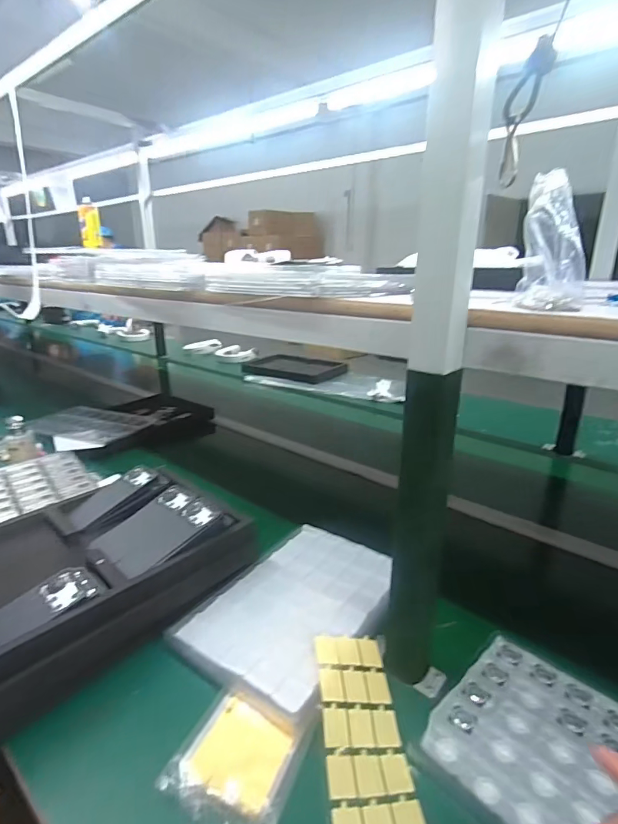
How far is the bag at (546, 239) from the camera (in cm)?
44.4
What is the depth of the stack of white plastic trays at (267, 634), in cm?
64.2
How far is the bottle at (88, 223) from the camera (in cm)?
164.0
